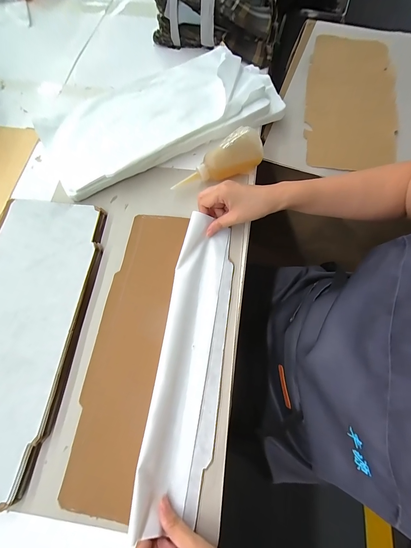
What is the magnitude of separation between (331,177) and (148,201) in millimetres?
308

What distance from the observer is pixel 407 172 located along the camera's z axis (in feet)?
1.128

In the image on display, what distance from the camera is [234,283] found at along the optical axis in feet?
1.272

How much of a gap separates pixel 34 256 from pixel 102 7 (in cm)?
72.8

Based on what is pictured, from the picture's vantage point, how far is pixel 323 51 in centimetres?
58.9

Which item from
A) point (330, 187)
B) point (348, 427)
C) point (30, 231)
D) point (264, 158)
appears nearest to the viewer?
point (348, 427)

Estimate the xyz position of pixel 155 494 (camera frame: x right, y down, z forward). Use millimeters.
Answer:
(-60, 266, 289)

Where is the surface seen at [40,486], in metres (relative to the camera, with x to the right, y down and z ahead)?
(-0.213, 0.274, 0.309)

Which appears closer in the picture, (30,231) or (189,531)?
(189,531)

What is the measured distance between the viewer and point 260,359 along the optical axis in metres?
0.601

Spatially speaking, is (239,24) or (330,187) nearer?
(330,187)

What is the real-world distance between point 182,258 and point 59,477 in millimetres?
339

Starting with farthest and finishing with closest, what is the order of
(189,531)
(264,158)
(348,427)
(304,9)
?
(304,9)
(264,158)
(189,531)
(348,427)

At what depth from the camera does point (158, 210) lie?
1.443 ft

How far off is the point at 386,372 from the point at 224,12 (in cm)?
70.2

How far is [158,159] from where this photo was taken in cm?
44.5

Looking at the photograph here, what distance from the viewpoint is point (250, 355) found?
60.5 centimetres

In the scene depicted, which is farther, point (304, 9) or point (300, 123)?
point (304, 9)

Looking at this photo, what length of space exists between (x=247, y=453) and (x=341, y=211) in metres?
0.490

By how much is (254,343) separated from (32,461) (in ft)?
1.534

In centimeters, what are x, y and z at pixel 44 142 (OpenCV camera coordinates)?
(-30.1, -24.6, 44.9)

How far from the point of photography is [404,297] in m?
0.210

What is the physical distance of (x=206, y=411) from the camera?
32.5 cm
